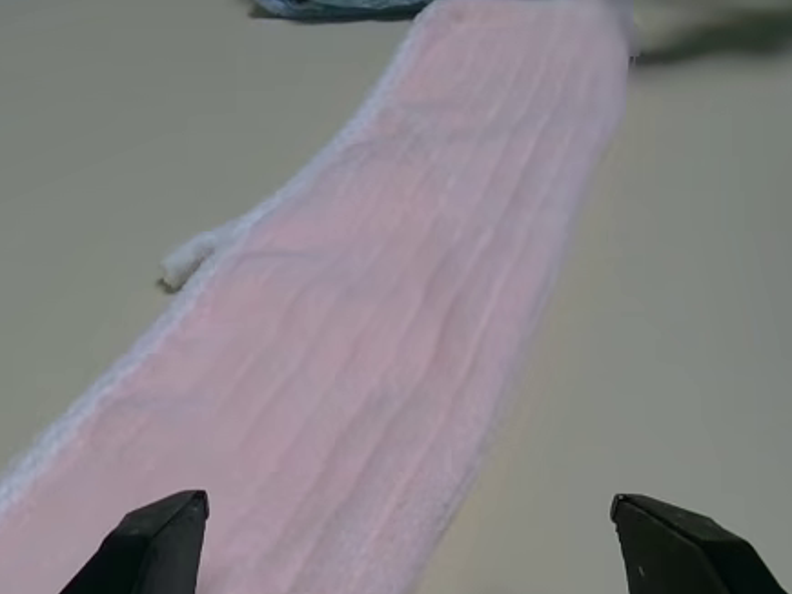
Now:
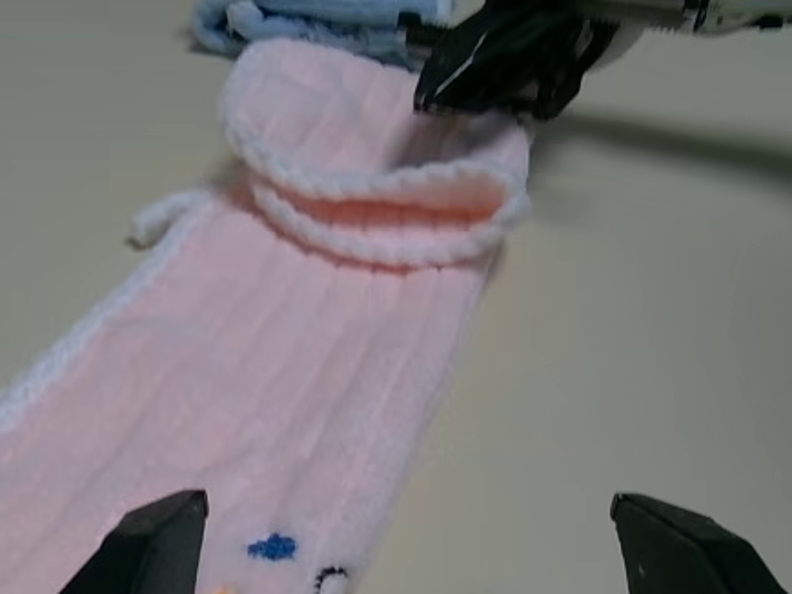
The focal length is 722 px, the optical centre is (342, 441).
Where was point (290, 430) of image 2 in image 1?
[391, 369]
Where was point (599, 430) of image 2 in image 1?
[691, 357]
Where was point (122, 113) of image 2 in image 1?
[203, 79]
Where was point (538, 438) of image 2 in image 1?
[629, 367]
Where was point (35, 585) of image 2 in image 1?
hidden
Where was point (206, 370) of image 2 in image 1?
[308, 318]
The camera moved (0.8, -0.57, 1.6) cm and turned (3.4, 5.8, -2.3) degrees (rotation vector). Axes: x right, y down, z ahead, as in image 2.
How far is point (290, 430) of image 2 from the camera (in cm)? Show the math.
In image 1: (391, 369)
Lens distortion: small
Without the rotation = (391, 369) rotated by (-3.4, -5.8, 2.3) degrees = (320, 413)
Parallax in x = 320 − 290 = 30 px
Pixels from centre = 320 − 342 = -22 px
Depth = (focal length × move right − pixels from centre × move ahead) / parallax = (722 × 0.8 − (-22) × 1.6) / 30 = (577.6 − (-35.2)) / 30 = 612.8 / 30 = 20.4 cm
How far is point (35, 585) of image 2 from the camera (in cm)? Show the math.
In image 1: hidden, so can't triangulate
Depth by eye ≈ 16.8 cm
